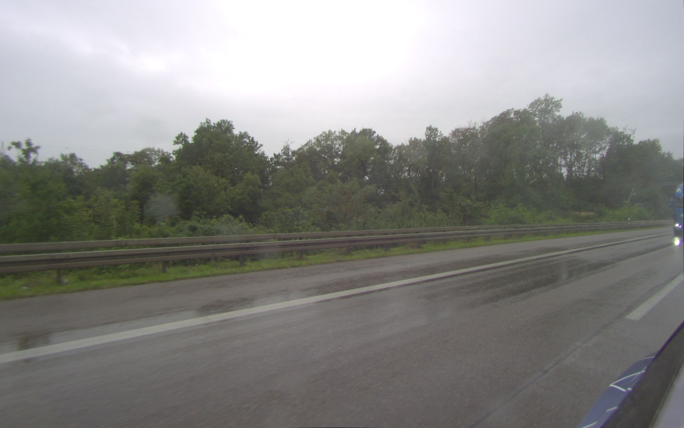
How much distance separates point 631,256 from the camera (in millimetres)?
12201

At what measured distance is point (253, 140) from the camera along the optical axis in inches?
3114

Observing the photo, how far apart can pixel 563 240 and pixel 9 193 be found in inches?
990

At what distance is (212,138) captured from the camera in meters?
65.8

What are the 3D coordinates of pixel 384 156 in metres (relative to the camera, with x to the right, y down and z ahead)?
(9.81, -10.68, 73.34)

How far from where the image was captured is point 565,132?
76635mm

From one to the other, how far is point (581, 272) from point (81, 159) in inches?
3770

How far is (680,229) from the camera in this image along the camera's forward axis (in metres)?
27.5

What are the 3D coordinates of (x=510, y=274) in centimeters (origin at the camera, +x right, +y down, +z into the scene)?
(418, 149, 855)

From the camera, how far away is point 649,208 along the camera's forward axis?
5959 cm

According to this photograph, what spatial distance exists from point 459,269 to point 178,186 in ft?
134

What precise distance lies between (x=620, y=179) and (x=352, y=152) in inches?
2308

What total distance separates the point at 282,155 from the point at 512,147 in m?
46.7

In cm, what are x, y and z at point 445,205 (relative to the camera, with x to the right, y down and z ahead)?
(909, -35, 2980)

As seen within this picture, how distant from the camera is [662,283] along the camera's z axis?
24.6ft

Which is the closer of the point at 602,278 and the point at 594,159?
the point at 602,278

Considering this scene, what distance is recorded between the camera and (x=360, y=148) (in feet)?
248

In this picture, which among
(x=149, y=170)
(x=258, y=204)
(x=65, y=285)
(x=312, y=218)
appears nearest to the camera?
(x=65, y=285)

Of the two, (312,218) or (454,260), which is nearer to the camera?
(454,260)

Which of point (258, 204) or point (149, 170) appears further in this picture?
point (149, 170)

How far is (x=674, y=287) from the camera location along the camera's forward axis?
703 centimetres

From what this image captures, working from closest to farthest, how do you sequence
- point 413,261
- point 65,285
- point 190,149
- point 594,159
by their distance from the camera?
point 65,285 < point 413,261 < point 190,149 < point 594,159

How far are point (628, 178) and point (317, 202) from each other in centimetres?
8595
